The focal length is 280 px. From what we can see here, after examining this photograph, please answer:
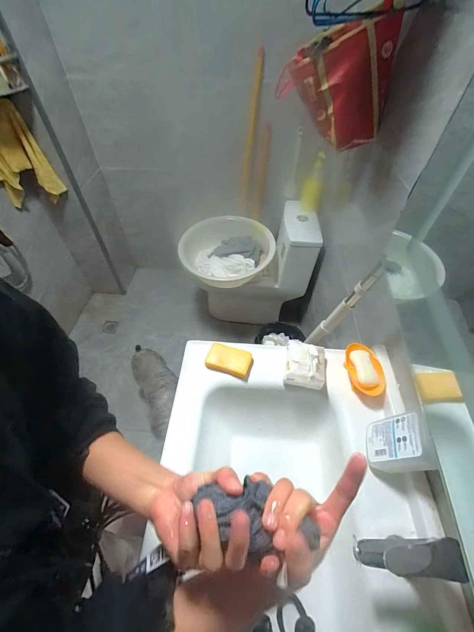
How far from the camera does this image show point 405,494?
50.2cm

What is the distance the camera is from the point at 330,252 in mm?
1190

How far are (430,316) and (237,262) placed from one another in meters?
1.187

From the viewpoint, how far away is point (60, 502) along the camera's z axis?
28.3 centimetres

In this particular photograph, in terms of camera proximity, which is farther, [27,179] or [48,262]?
[48,262]

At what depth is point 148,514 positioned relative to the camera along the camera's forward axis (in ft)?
0.943

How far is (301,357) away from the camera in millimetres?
642

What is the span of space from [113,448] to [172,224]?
1653 mm

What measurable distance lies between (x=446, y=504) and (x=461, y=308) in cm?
160.3

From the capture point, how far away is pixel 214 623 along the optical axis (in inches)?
10.24

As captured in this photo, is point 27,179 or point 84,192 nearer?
point 27,179

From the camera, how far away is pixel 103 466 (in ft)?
1.057

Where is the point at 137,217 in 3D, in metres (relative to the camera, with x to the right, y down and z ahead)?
(-0.624, -0.620, 1.730)

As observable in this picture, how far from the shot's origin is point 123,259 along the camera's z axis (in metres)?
1.877

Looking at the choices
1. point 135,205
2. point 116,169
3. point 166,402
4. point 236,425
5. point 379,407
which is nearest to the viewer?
point 379,407

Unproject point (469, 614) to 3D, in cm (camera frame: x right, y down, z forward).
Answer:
(32.6, 42.0, 38.8)

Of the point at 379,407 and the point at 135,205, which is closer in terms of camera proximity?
the point at 379,407

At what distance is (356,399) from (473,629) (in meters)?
0.355

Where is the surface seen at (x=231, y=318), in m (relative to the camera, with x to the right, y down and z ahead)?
(-0.031, 0.015, 1.704)

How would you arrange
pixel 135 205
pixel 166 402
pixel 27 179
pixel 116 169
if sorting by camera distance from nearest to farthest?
pixel 166 402
pixel 27 179
pixel 116 169
pixel 135 205

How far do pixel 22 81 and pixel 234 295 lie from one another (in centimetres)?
121.6

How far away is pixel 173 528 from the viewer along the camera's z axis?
268 millimetres

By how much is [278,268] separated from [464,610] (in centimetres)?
124.9
